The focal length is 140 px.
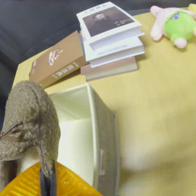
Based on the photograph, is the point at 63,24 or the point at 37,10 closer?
the point at 37,10

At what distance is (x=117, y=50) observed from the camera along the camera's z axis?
0.374 meters

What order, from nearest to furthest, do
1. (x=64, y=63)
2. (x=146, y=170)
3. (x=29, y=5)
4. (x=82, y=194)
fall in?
(x=82, y=194)
(x=146, y=170)
(x=64, y=63)
(x=29, y=5)

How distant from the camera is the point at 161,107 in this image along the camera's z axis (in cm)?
34.3

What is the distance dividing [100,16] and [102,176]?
51.5cm

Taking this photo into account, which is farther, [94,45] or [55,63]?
[55,63]

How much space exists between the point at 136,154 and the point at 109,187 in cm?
11.6

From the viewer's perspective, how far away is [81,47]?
1.407 ft

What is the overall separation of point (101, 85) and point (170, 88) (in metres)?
0.202

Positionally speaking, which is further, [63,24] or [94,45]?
[63,24]

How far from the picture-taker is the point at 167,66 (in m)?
0.383

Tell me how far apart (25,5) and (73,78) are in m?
0.549

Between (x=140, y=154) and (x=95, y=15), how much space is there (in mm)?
516

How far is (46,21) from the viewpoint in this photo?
0.663 m

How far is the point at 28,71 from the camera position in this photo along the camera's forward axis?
657 millimetres

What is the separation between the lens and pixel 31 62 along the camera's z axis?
0.691 meters

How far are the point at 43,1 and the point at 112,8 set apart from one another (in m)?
0.377

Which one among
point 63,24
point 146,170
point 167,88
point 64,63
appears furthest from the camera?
point 63,24

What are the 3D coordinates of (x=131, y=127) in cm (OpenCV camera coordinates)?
(8.5, 7.9, 34.5)

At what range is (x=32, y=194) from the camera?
0.072 metres

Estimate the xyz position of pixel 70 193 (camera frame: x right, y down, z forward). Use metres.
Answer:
(-0.013, 0.077, 0.081)

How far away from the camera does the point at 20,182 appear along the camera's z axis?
82mm

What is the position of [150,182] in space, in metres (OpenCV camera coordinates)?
(0.142, 0.211, 0.267)
